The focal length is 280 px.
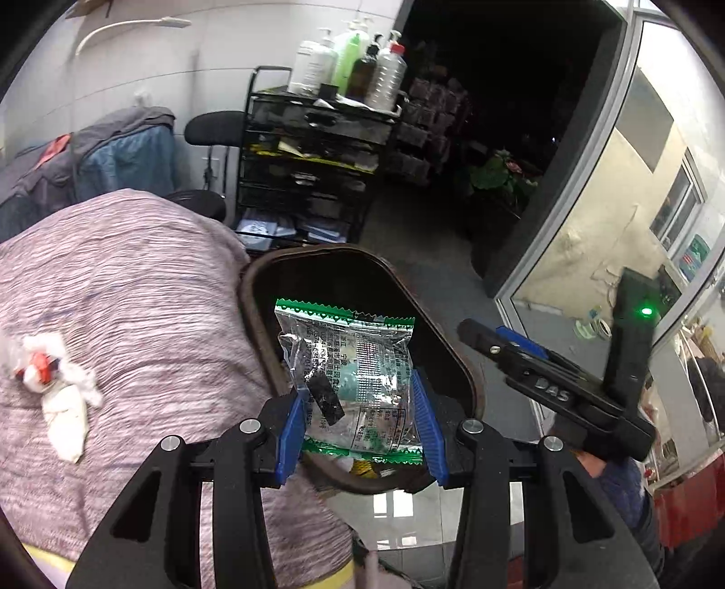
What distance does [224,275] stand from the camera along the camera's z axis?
0.256m

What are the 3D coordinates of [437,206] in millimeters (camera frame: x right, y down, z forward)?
(703, -940, 2503)

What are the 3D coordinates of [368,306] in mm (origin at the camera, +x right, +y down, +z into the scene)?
(7, 4, 436)

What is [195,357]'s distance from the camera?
0.166m

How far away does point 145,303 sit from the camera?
0.174m

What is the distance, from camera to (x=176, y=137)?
33.49 inches

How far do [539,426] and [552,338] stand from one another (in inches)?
25.70

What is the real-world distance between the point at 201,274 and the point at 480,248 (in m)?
2.001

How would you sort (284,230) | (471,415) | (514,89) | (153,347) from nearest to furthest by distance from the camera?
1. (153,347)
2. (471,415)
3. (284,230)
4. (514,89)

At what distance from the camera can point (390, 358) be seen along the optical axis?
0.119 m

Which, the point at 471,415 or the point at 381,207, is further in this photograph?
the point at 381,207

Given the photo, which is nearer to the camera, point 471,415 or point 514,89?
point 471,415

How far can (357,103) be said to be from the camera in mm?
506

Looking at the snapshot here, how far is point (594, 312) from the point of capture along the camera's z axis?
1625mm

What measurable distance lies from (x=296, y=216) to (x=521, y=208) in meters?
1.726

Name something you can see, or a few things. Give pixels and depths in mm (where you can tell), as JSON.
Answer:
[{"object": "open brown trash bin", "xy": [471, 390], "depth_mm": 292}, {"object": "glass door", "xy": [612, 226]}, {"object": "black chair", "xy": [213, 129], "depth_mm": 708}, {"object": "purple bed cover", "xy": [136, 290], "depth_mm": 176}]

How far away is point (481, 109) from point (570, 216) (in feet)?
6.189

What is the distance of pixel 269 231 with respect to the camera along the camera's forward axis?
26.93 inches
